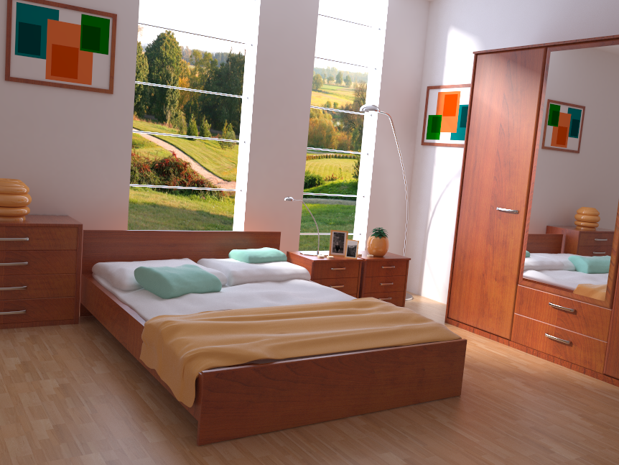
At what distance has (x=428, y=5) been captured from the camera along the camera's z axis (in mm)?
5579

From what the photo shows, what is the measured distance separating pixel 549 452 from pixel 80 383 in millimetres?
2130

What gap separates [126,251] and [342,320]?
5.66 feet

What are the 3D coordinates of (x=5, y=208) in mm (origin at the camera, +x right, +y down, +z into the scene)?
(-1756, -141, 3743)

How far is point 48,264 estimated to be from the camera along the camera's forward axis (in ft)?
12.6

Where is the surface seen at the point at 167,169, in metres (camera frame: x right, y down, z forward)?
(-1.48, -0.65, 6.71)

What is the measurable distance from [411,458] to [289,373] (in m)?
0.60

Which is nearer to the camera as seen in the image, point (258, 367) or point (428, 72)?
point (258, 367)

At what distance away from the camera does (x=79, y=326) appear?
12.9ft

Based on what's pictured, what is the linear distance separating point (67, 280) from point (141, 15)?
345 cm

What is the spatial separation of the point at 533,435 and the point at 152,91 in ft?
16.7

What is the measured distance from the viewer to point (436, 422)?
2888 mm

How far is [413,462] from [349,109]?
5328 millimetres

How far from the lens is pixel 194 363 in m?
2.55

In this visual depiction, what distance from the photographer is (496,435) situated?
2.79m

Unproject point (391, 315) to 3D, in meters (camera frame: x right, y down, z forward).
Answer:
(0.44, 0.44, 3.39)

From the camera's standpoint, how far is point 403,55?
5.52 meters

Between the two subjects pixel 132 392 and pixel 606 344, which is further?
pixel 606 344

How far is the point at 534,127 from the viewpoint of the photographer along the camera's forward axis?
4.08m

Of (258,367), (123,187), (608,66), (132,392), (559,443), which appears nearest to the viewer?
(258,367)

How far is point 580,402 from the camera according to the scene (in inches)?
129

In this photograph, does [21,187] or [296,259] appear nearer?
[21,187]

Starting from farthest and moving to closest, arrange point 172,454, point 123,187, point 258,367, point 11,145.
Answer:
point 123,187, point 11,145, point 258,367, point 172,454
